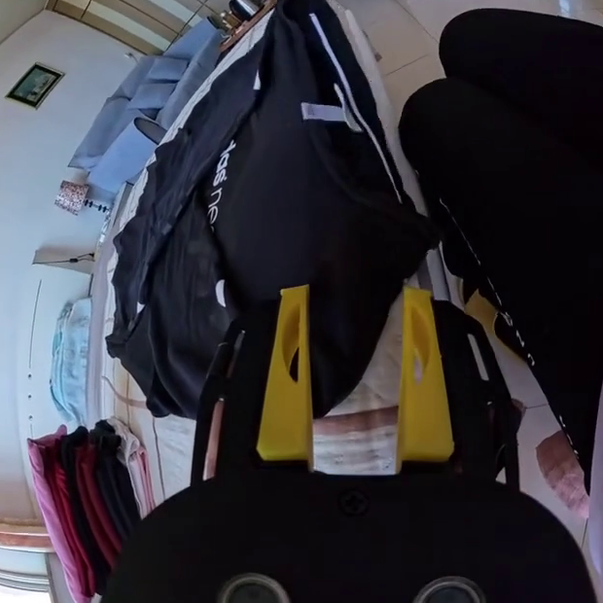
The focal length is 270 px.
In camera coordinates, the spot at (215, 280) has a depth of 26.7 cm.
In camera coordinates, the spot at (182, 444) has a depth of 28.5 cm.
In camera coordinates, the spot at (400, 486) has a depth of 4.8 cm.
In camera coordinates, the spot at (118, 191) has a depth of 193.8 cm.
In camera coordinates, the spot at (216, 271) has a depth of 26.8 cm.
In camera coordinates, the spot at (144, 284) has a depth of 42.1 cm.
